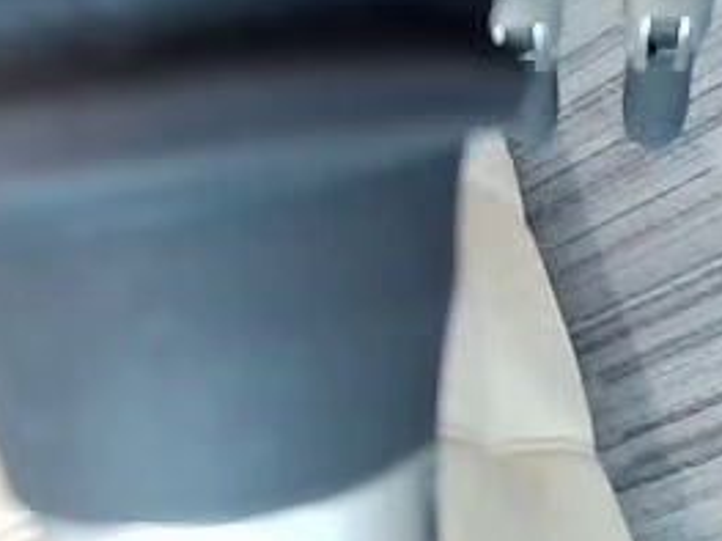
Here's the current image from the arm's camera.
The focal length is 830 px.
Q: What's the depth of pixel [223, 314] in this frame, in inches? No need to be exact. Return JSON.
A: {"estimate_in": 2}
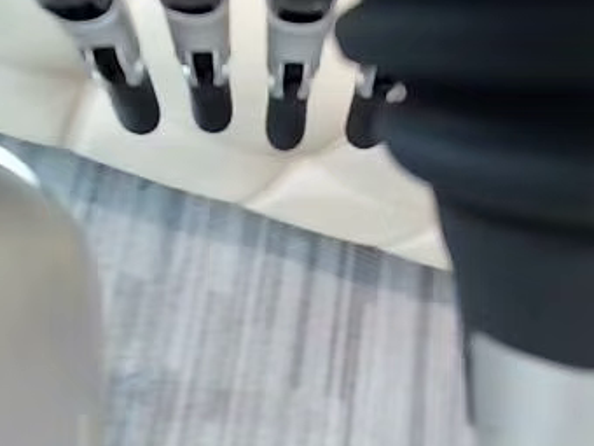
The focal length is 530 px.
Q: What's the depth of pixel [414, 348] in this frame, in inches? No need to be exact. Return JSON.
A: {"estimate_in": 31}
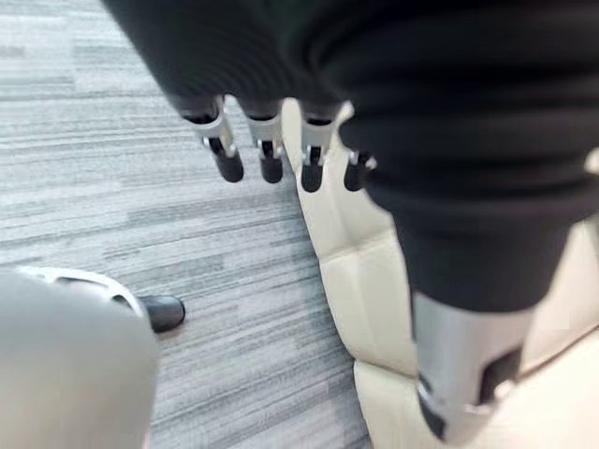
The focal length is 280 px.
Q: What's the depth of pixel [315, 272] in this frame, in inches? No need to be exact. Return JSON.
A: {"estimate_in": 25}
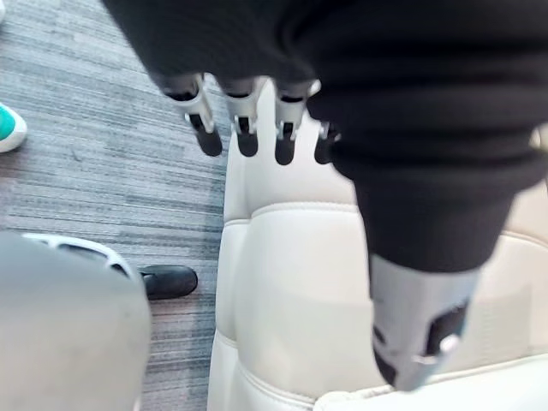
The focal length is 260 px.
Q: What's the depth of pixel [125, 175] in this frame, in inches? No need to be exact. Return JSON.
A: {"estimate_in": 21}
